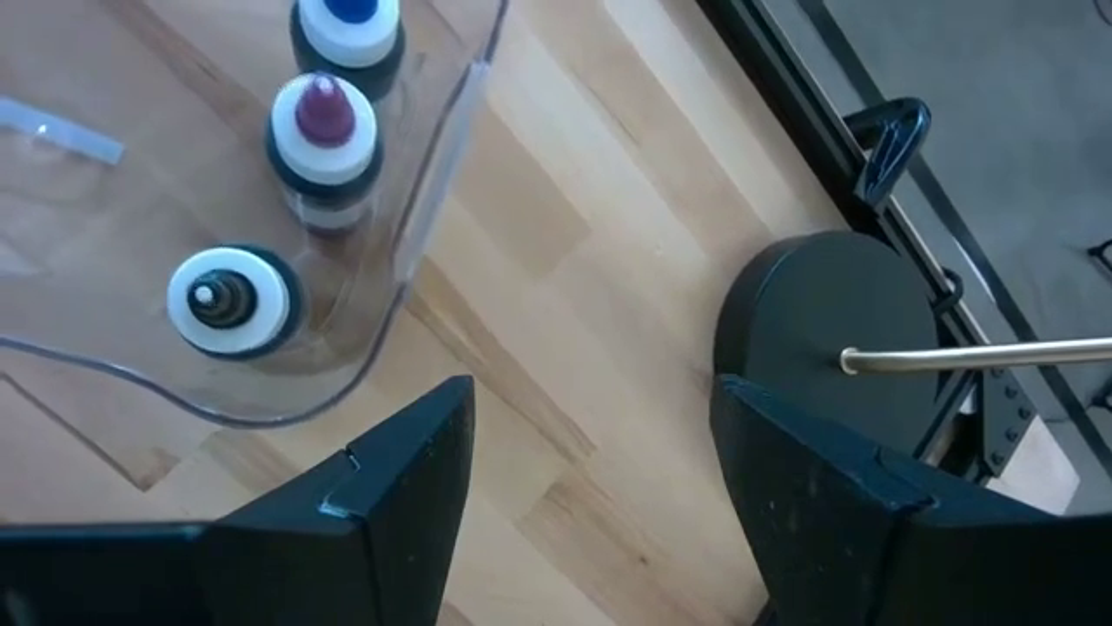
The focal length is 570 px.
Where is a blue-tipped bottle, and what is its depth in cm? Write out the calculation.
Pixel: (344, 32)
Edges: (294, 51), (403, 51)
Size in the image = 403 - 294 = 109 px
Real size: about 3.3 cm
Distance from the camera = focal length * real size / size in the image = 570 * 3.3 / 109 = 17.3 cm
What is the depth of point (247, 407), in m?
0.233
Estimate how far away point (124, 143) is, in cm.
21.9
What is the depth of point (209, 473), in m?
0.227
